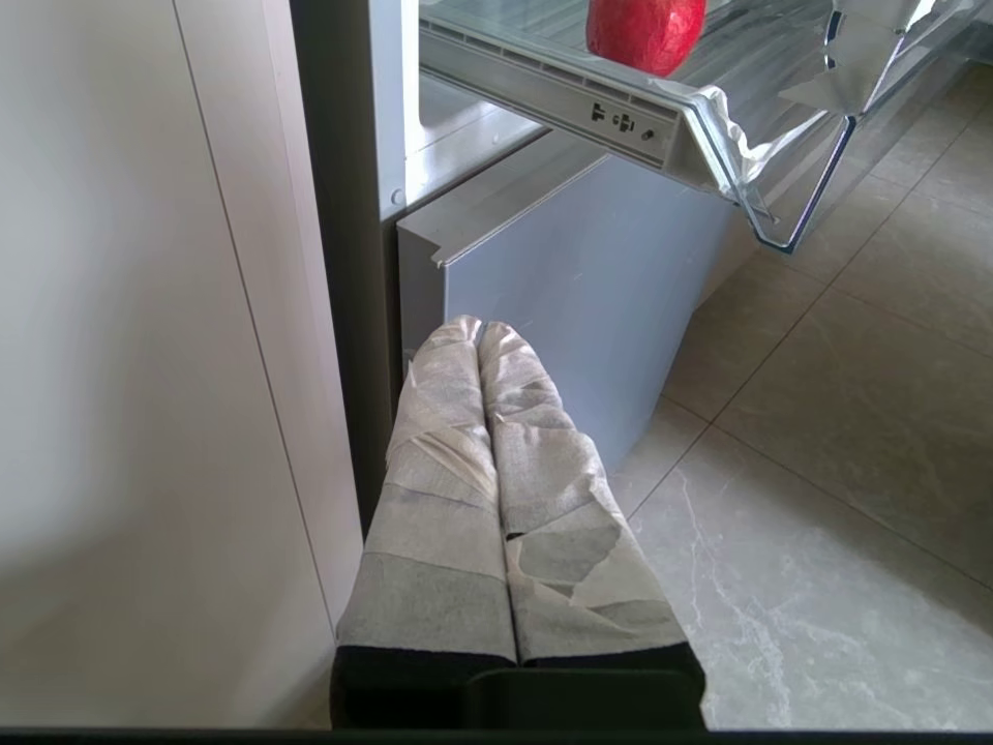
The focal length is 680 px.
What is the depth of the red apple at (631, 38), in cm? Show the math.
Actual size ≈ 7.3 cm
Edge pixels: (587, 38), (697, 38)
Apparent size = 697 - 587 = 110 px
Depth = focal length × actual size / apparent size = 680 × 7.3 / 110 = 45.1 cm
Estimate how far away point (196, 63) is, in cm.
32.8
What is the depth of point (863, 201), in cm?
191.5
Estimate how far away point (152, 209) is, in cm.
35.4
